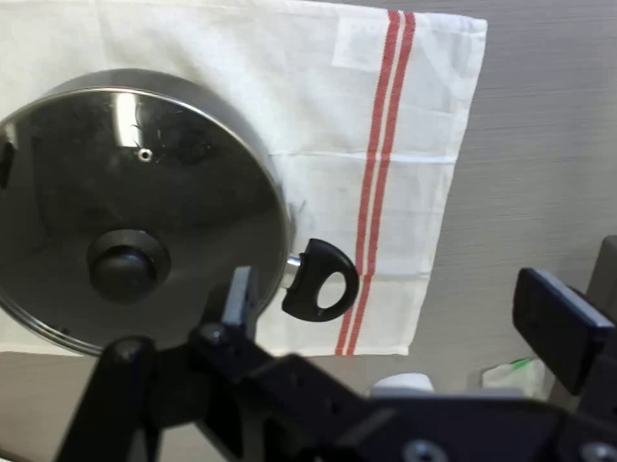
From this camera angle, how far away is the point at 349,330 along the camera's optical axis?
577 millimetres

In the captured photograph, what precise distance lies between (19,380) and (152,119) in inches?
17.41

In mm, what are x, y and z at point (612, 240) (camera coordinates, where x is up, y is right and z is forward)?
(-11, 340, 539)

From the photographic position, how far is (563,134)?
48.4 cm

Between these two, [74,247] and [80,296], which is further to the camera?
[80,296]

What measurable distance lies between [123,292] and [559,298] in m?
0.281

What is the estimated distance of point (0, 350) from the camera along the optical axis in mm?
541

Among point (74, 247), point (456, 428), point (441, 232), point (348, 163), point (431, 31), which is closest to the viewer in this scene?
point (456, 428)

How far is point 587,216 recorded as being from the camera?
0.536 m

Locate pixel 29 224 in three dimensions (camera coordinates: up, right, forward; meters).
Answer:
(0.004, -0.204, 0.341)

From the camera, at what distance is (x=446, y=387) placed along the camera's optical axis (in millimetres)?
657

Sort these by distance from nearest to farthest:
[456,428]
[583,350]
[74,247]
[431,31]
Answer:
[456,428] → [583,350] → [74,247] → [431,31]

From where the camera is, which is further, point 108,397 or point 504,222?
point 504,222

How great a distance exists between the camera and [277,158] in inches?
18.09

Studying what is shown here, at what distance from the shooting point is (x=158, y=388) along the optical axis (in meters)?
0.104

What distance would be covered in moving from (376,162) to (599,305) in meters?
0.319

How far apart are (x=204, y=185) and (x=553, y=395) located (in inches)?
22.52

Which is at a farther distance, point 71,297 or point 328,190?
point 328,190

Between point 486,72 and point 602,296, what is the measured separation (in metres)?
0.299

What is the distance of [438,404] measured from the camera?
0.315ft

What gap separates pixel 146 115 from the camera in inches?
12.40

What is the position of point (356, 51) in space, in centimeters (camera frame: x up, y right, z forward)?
(16.0, 4.2, 42.1)
